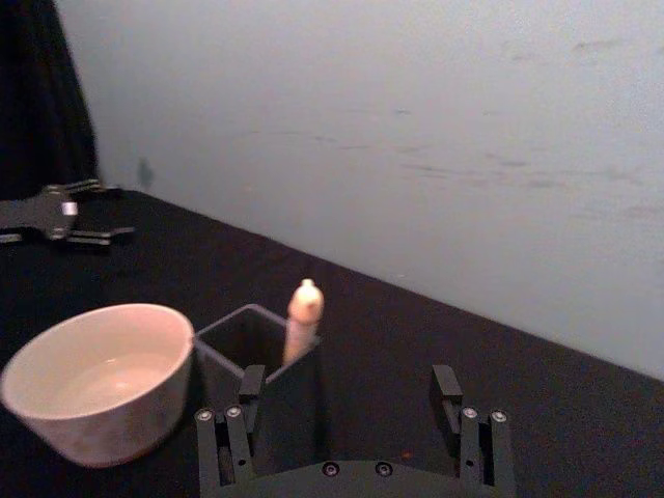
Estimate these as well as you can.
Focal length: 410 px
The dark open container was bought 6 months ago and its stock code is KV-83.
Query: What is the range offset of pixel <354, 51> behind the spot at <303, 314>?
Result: Something like 246 millimetres.
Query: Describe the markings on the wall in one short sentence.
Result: The wall has dark, streaky scuff marks.
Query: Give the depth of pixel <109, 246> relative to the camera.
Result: I'd estimate 409 millimetres.
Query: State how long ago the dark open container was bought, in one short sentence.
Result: It was bought 6 months ago.
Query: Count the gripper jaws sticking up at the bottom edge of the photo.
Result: Two jaws
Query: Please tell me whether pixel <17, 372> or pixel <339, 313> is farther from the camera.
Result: I'd go with pixel <339, 313>.
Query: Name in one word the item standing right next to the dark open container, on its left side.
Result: Bowl
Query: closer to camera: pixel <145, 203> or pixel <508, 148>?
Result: Pretty sure it's pixel <508, 148>.
